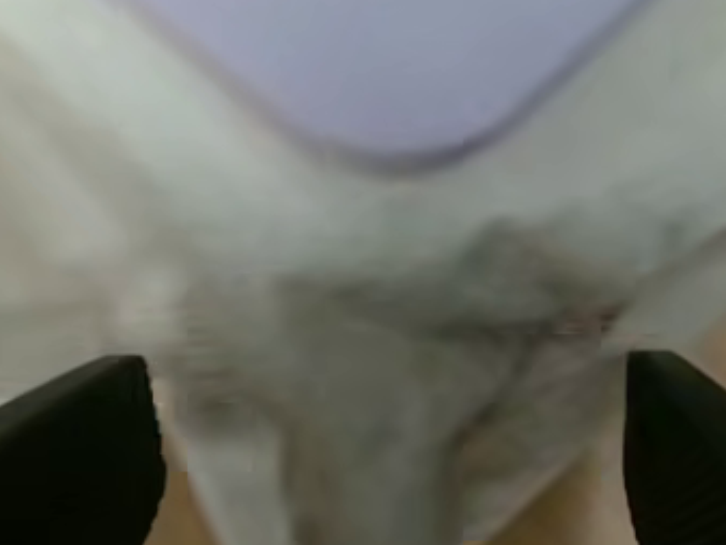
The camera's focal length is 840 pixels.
The depth gap between the point at 44,470 and the farther point at 584,362 is 4.1 centimetres.
The real-world distance between the point at 44,470 and the point at 526,468 is approximately 7.2 centimetres.
From where the picture was taken, the point at 526,468 is about 13.6 centimetres away.
The point at 76,283 is at a depth of 14.0 centimetres.
For the point at 722,515 versus the point at 192,246, the deeper object is the point at 192,246.
The photo places the point at 253,537 at a depth of 13.0 centimetres.
The 3D distance between the point at 584,362 and the point at 253,537 comes to 6.0 centimetres.
